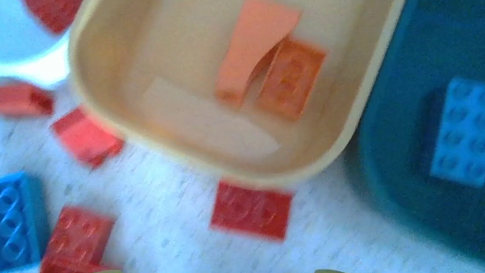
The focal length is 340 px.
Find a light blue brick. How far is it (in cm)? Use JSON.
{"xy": [458, 131], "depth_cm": 20.7}
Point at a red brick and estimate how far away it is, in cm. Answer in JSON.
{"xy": [251, 209], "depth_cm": 21.1}
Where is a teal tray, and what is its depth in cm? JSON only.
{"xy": [404, 176], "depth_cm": 22.6}
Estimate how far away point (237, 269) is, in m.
0.227
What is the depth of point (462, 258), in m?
0.158
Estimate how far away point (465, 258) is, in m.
0.158
